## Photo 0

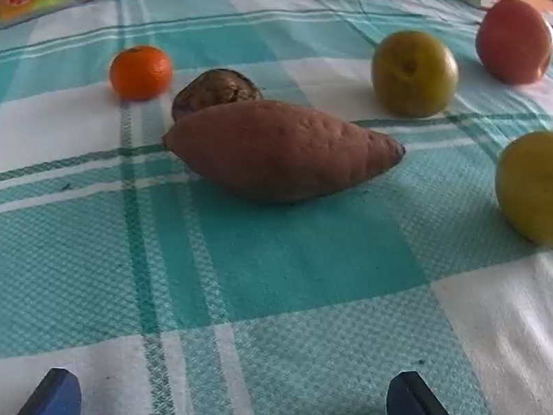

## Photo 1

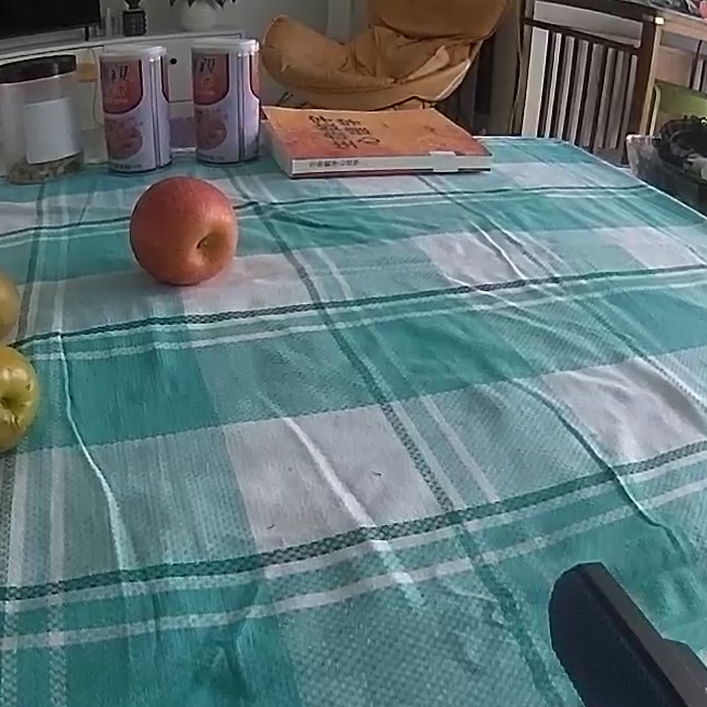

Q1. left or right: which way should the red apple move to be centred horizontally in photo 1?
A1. right

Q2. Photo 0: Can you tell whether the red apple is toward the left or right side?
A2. right

